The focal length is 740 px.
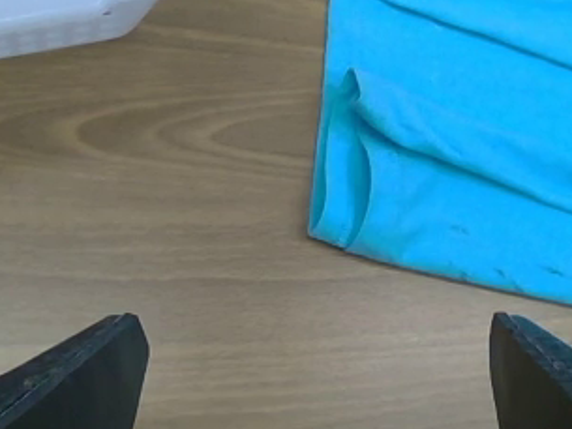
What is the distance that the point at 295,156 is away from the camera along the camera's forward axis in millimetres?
339

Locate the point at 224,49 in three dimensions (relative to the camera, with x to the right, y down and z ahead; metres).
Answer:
(-0.028, -0.076, 0.346)

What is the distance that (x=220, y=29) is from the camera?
0.35 meters

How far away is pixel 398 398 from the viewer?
318 mm

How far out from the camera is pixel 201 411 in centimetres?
30.0

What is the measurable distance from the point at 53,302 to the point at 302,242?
0.11m

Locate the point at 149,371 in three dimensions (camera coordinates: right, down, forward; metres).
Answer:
(-0.055, 0.064, 0.300)

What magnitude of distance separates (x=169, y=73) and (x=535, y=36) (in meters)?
0.19

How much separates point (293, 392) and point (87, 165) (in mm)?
130

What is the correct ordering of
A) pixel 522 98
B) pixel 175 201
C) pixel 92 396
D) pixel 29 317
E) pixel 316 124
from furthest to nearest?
pixel 522 98, pixel 316 124, pixel 175 201, pixel 29 317, pixel 92 396

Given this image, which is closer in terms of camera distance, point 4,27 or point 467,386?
point 4,27

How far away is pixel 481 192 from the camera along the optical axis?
1.150 ft

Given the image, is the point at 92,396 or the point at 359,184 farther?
the point at 359,184

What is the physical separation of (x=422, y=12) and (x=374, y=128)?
0.07 metres

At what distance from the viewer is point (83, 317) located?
301mm

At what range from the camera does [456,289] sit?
33.7 centimetres

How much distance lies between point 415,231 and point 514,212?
5.7 centimetres

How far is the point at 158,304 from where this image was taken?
0.31 metres

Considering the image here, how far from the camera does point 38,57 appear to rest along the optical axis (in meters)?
0.33

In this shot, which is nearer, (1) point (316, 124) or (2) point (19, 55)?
(2) point (19, 55)

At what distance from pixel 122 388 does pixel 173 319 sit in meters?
0.17

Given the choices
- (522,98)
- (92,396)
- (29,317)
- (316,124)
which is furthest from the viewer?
(522,98)

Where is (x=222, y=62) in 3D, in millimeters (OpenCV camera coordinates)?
(-29, -69, 344)
